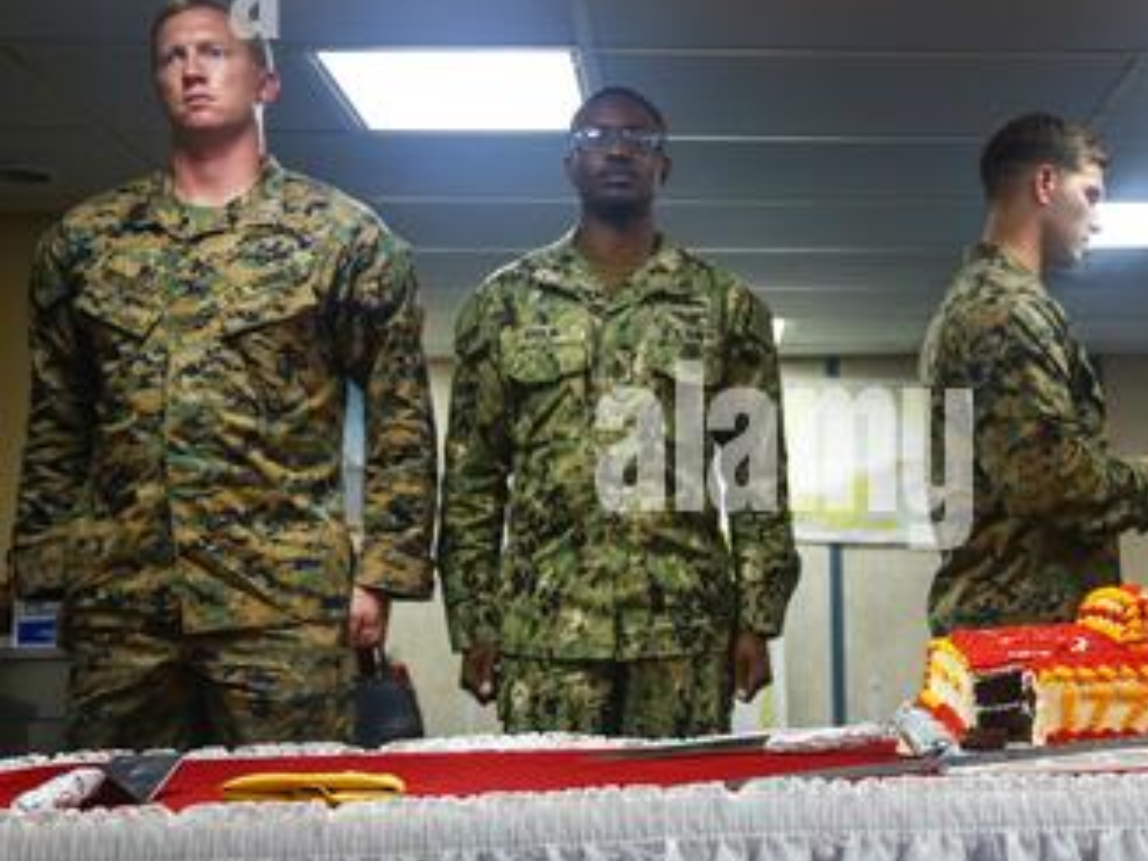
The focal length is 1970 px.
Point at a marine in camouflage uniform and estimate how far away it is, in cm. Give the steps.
Location: (222, 456)
Endpoints: (194, 743), (271, 162)
Span in the image = sqrt((271 - 194)^2 + (743 - 162)^2) = 586 px
Actual span ≈ 80.0 cm
Distance = focal length * actual span / span in the image = 1970 * 80.0 / 586 = 268.9 cm
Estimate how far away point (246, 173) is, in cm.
278.8
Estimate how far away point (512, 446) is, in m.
2.975
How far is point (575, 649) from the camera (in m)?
2.869
